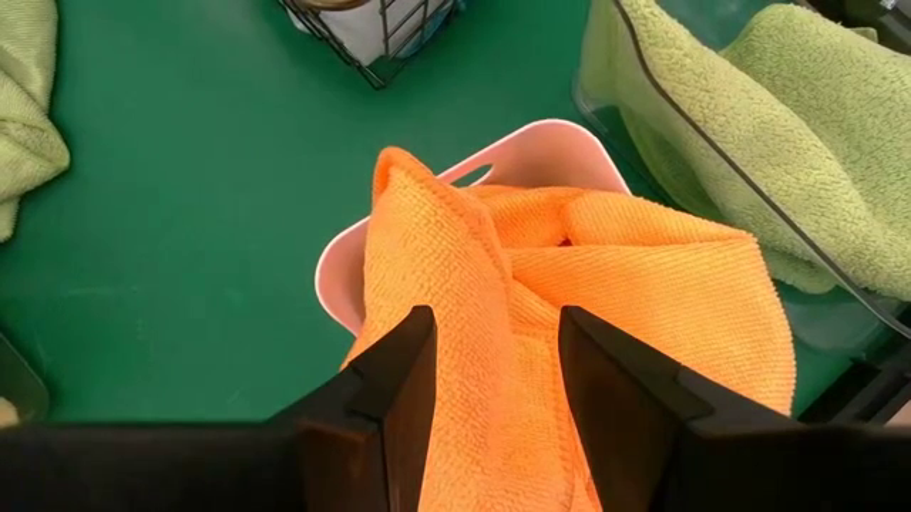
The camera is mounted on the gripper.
the orange towel at (598, 285) horizontal offset from tool tip (centimetres)	4 to the right
fingers to the orange towel at (598, 285) forward along the approach axis (centimetres)	6
